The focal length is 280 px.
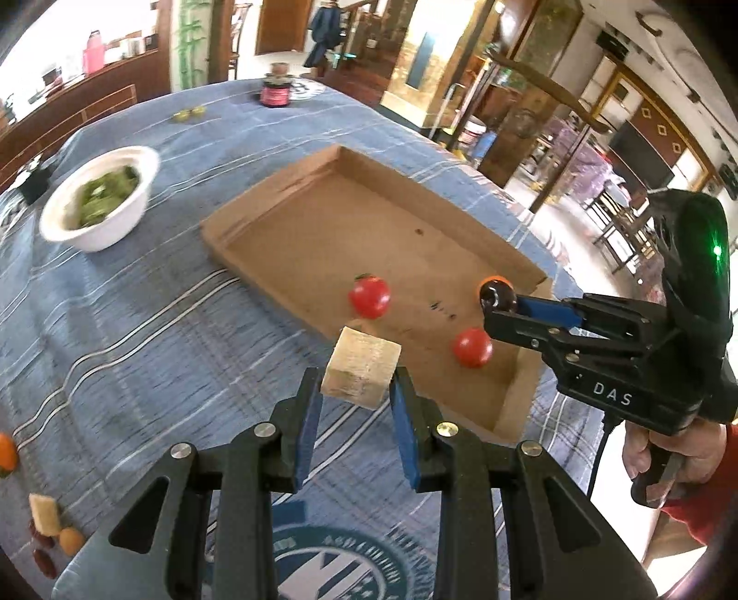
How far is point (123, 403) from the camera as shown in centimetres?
14.7

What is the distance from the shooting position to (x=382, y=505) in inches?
6.31

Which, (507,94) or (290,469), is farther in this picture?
(507,94)

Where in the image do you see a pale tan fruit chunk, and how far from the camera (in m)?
(361, 372), 0.111 m

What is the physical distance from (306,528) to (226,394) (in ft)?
0.36

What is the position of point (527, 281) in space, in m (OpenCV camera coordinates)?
(0.204, -0.025, 0.292)

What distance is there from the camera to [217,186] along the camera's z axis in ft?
0.92

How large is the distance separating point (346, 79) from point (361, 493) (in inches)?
134.94

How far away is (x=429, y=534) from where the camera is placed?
15.2 cm

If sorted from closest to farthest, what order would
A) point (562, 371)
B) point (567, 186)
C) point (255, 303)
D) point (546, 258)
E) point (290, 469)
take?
point (290, 469), point (562, 371), point (255, 303), point (546, 258), point (567, 186)

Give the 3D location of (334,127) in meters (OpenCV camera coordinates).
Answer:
(-0.034, -0.289, 0.406)

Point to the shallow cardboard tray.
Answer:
[272,189]

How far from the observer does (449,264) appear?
29.0cm

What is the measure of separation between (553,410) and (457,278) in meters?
0.18

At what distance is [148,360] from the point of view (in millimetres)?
172

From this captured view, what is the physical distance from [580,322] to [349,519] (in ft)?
0.67

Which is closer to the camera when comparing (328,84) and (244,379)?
(244,379)

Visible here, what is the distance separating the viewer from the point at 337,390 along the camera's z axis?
0.11 m

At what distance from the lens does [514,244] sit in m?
0.33
